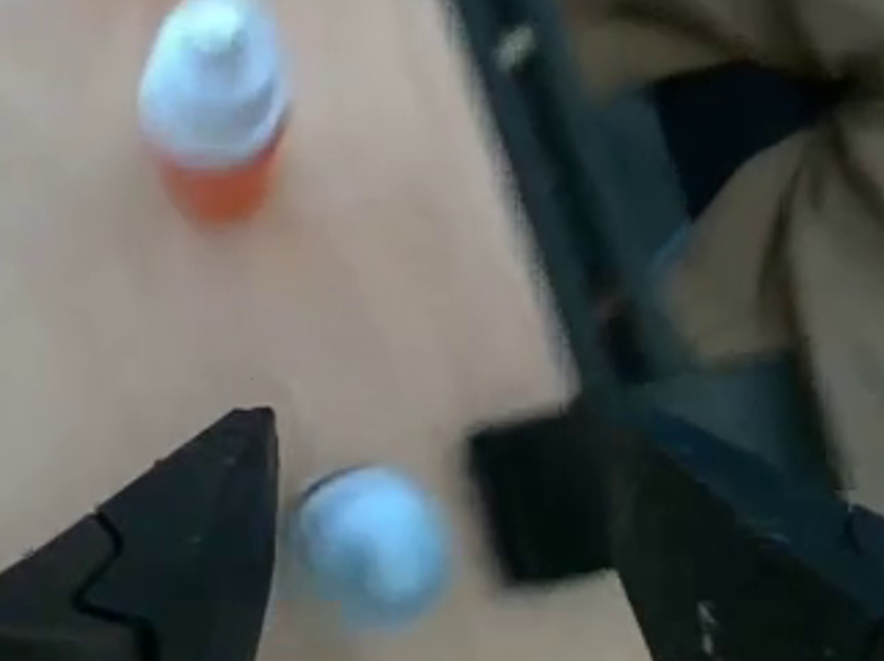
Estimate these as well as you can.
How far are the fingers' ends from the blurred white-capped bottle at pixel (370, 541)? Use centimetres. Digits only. 1.6
